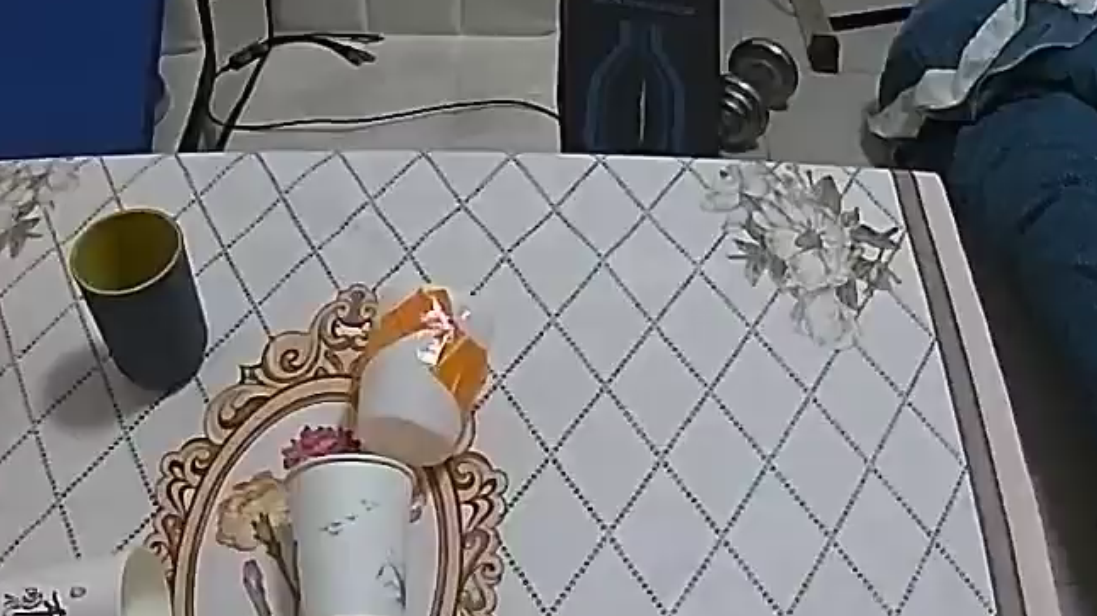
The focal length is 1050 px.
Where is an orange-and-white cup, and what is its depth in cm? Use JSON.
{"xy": [421, 375], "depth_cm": 58.7}
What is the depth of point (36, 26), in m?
1.129
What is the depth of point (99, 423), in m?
0.635
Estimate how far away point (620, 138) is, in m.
1.708
